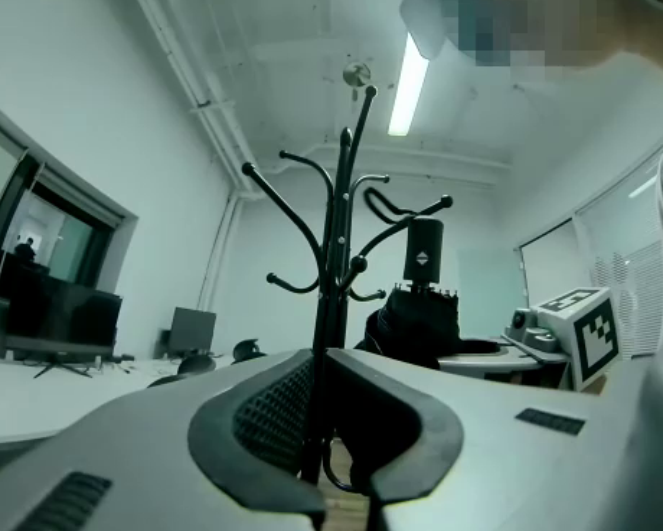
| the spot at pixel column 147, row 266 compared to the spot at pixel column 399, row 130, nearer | spot at pixel column 147, row 266 |
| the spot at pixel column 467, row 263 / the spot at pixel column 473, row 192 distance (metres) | 1.23 |
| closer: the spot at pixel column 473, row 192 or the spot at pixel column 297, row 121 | spot at pixel column 297, row 121 |
